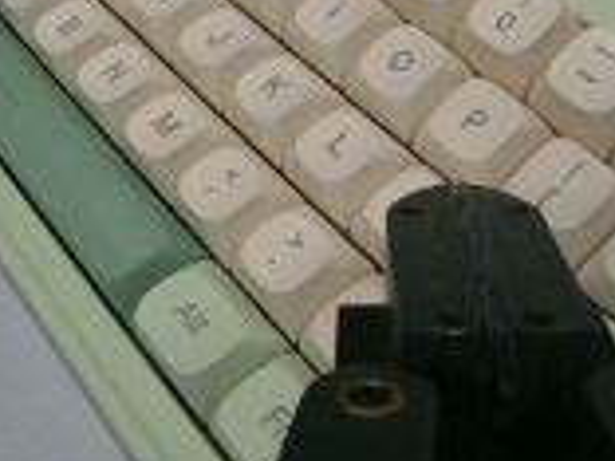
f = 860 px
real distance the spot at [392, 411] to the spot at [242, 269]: 3.0in
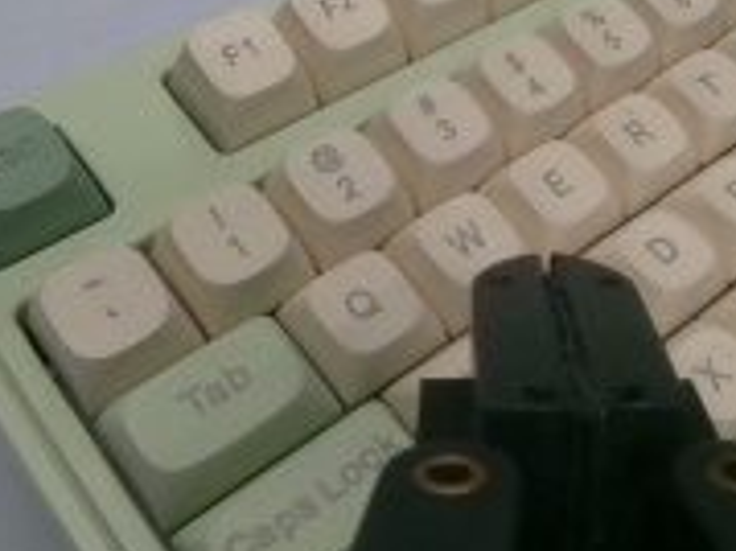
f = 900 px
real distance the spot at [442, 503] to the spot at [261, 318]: 2.5in
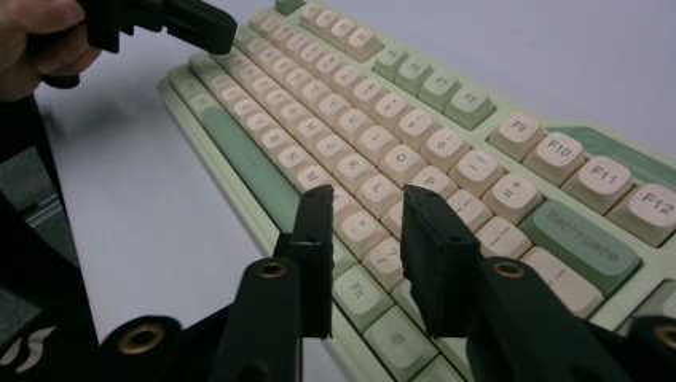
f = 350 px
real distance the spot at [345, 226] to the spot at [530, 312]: 3.9in
